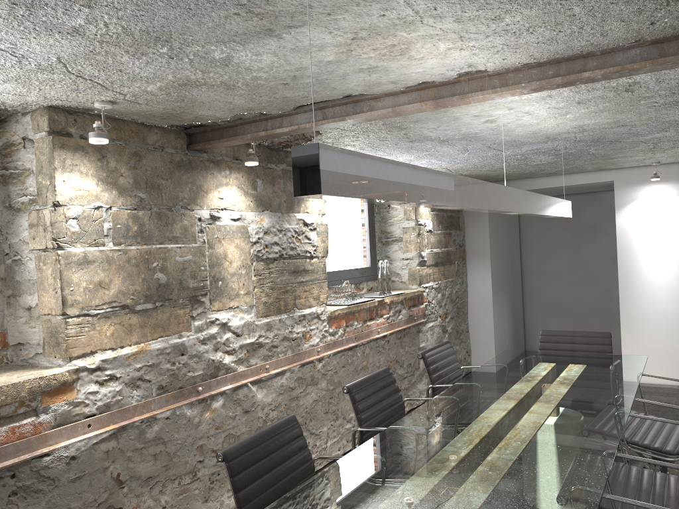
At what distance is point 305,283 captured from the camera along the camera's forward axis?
3.91m

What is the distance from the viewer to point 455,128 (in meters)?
3.36

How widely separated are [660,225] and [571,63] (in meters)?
4.27

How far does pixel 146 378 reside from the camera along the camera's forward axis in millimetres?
2747

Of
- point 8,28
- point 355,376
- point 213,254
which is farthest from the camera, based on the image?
point 355,376

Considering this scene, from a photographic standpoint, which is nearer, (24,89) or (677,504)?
(24,89)

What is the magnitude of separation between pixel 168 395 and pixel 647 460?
2064 mm

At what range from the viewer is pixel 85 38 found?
1695mm

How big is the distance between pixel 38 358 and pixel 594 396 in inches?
102

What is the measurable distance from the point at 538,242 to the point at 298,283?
4751mm

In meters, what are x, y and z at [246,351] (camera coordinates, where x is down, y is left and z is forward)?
(0.56, 0.53, 3.38)

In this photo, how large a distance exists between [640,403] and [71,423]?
4.67 meters

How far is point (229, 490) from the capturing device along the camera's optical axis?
10.5ft

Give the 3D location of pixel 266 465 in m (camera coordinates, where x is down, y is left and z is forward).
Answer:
(0.77, 0.26, 2.14)

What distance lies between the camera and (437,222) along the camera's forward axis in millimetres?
6032

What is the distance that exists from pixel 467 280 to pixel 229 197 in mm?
4059

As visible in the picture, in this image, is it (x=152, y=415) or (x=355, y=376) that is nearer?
(x=152, y=415)

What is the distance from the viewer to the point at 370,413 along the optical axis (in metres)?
2.90

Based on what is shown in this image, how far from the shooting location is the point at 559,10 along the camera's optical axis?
1678 millimetres

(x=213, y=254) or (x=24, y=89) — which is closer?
(x=24, y=89)

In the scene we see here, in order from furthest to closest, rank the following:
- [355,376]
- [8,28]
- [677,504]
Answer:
[355,376] → [677,504] → [8,28]

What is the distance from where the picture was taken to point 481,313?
6.66 metres

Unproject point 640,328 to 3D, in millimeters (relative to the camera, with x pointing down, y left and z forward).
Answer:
(734, -2992, 5839)
